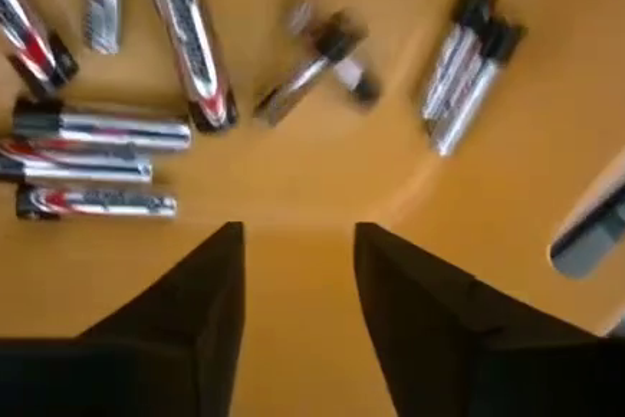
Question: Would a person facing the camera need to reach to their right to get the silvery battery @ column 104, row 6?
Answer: Yes

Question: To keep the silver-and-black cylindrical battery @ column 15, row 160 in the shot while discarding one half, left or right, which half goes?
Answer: Right

